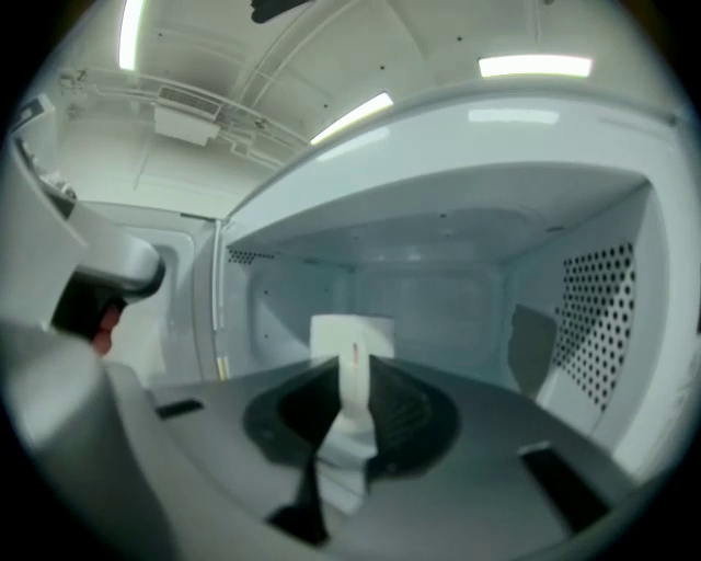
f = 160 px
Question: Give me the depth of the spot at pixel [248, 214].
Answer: 11.8 cm.

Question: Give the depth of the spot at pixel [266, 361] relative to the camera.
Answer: 20.9 cm.

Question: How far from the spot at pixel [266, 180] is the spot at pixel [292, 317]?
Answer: 20.8 cm.

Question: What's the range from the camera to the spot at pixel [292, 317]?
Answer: 25.4 cm.

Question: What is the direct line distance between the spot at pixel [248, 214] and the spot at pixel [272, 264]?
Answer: 10.2 cm.

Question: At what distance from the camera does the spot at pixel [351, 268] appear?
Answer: 36.1 cm.

